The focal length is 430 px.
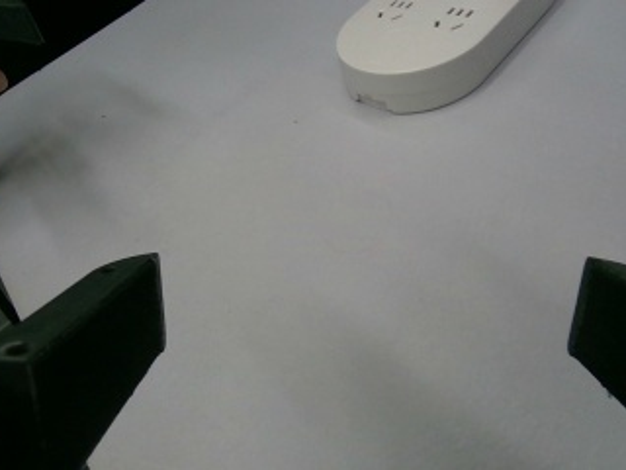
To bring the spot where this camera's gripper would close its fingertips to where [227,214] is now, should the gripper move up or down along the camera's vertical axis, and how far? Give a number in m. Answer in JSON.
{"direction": "up", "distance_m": 0.021}

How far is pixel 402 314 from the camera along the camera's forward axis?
18.5cm

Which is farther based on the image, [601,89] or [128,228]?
[128,228]

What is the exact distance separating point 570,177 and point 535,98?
0.060m

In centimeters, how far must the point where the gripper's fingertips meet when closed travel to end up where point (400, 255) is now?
9.6

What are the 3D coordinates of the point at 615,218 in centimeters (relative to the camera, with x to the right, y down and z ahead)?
(13.0, -0.7, 17.9)

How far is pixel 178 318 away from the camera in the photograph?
0.224 m

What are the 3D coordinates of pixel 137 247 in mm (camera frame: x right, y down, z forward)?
(-109, 8, 265)

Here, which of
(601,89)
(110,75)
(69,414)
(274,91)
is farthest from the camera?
(110,75)

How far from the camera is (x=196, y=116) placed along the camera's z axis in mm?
332

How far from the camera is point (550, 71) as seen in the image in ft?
0.794

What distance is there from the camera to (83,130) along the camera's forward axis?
37.7 centimetres

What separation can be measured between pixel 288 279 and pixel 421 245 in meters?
0.068

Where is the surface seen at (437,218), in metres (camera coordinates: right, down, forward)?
(0.061, -0.008, 0.209)

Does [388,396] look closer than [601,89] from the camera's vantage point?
Yes

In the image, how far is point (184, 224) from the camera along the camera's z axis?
0.264 metres

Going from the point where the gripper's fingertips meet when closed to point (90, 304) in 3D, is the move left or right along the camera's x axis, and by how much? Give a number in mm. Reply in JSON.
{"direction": "left", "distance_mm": 48}

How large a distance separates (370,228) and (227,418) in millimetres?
111

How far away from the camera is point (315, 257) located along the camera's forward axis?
21.8 cm

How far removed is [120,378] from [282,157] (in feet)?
0.688

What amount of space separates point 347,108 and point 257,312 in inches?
5.84

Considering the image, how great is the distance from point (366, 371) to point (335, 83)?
0.675 feet

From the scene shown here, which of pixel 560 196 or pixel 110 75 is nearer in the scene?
pixel 560 196

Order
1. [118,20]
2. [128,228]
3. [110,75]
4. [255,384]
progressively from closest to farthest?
[255,384], [128,228], [110,75], [118,20]

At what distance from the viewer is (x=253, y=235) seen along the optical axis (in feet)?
0.789

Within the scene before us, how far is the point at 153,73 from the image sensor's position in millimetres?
400

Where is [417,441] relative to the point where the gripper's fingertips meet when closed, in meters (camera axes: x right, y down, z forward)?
(0.027, 0.068, 0.043)
